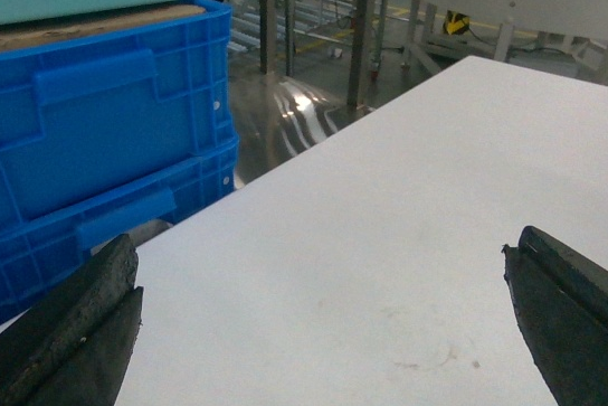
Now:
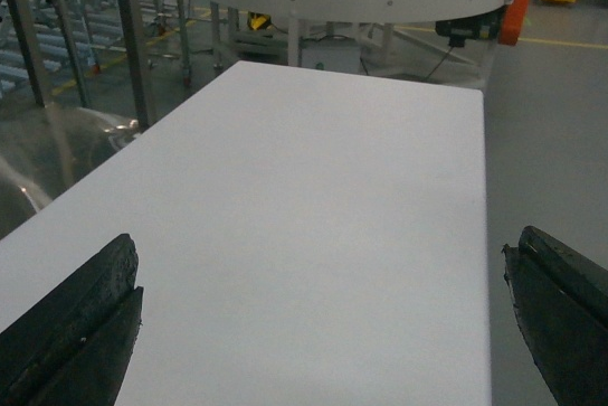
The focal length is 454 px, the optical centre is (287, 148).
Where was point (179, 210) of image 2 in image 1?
[430, 171]
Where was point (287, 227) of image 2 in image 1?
[536, 207]
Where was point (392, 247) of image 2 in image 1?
out of view
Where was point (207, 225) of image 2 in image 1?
[458, 188]
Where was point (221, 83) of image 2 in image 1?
[454, 73]
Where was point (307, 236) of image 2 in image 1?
[558, 218]
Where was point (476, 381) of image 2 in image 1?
out of view
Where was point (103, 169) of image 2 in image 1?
[358, 126]
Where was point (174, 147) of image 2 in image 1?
[417, 120]
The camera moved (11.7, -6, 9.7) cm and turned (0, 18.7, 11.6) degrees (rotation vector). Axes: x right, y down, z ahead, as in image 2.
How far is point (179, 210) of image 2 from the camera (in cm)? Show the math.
Same point in image 1: (430, 171)
Lens distortion: small
Without the rotation = (430, 171) rotated by (0, -18.7, -11.6) degrees = (280, 157)
Disparity in x = 280 − 179 = 101 px
Pixels from centre = 280 − 287 = -7 px
Depth = (focal length × move right − pixels from centre × move ahead) / disparity = (454 × 11.7 − (-7) × 9.7) / 101 = (5311.8 − (-67.9)) / 101 = 5379.7 / 101 = 53.3 cm
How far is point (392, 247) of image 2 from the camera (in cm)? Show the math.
Same point in image 1: out of view, so can't triangulate
Depth ≈ 47.0 cm
